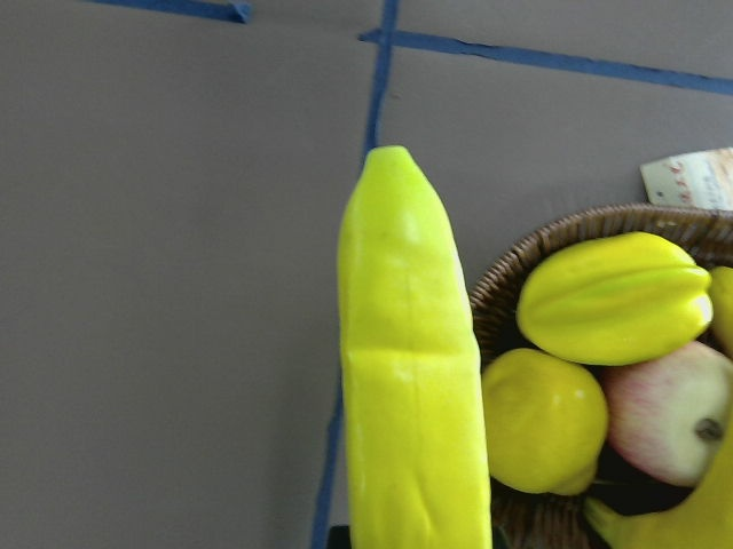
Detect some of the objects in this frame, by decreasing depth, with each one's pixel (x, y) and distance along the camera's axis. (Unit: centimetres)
- blue tape: [320, 530]; 34.8 cm
- blue tape: [439, 44]; 34.4 cm
- blue tape: [388, 25]; 34.3 cm
- white printed box: [703, 180]; 33.7 cm
- brown wicker basket: [526, 520]; 32.4 cm
- red apple: [668, 414]; 27.0 cm
- yellow lemon: [546, 415]; 26.9 cm

